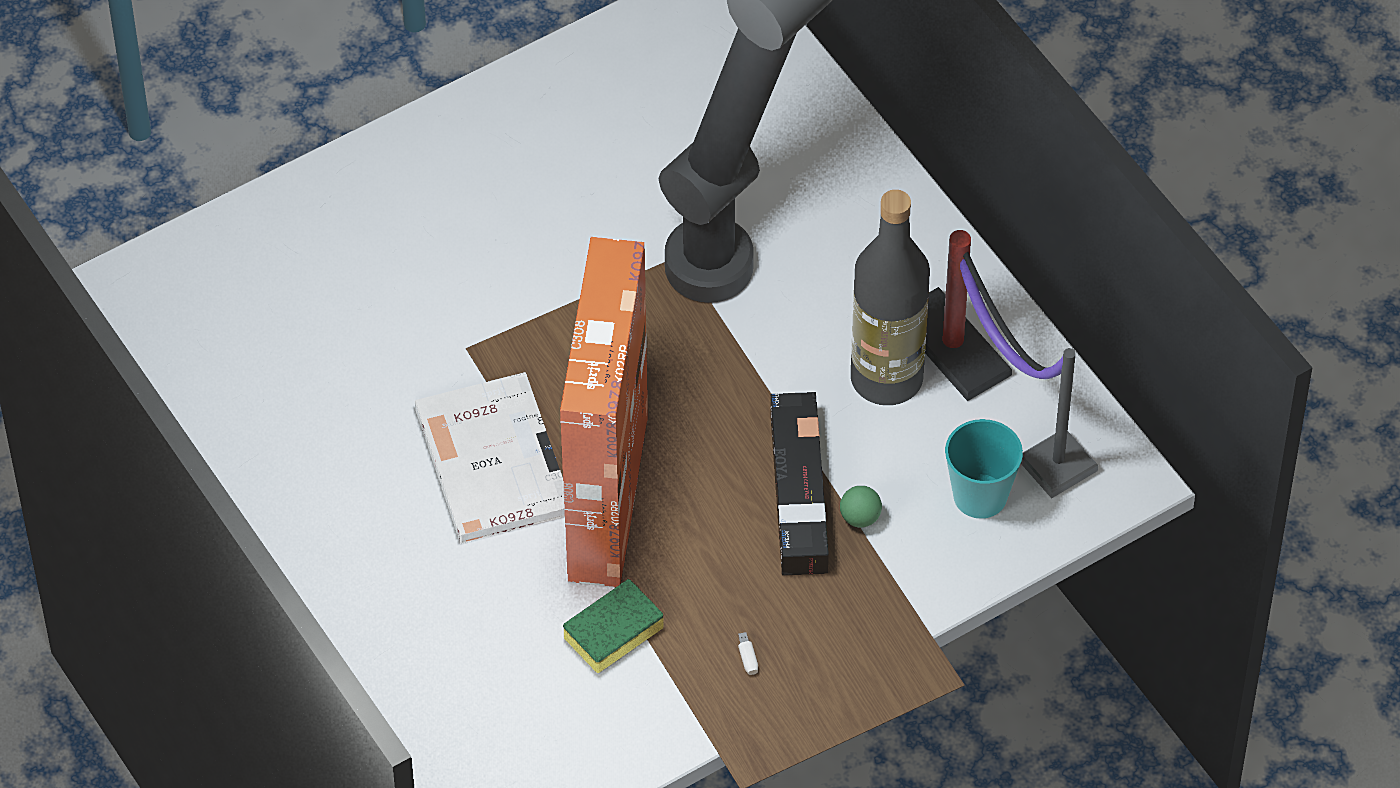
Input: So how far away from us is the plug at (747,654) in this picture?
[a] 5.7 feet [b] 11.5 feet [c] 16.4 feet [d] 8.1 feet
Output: [c] 16.4 feet
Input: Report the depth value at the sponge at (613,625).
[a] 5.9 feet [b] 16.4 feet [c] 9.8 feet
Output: [b] 16.4 feet
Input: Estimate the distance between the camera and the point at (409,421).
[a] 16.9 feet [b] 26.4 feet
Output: [a] 16.9 feet
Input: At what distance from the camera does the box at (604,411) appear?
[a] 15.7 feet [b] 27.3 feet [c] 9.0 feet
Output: [a] 15.7 feet
